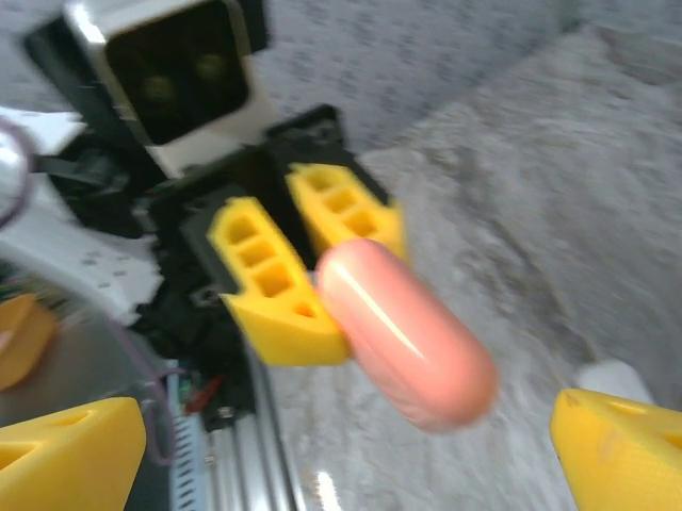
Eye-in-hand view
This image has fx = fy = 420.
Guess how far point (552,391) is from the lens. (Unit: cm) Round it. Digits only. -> 37
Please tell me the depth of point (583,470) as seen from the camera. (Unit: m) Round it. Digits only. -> 0.08
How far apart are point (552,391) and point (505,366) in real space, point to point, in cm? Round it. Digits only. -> 4
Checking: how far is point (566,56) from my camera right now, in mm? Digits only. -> 673
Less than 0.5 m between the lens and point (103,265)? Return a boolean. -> true
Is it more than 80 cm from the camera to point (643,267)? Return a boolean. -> false
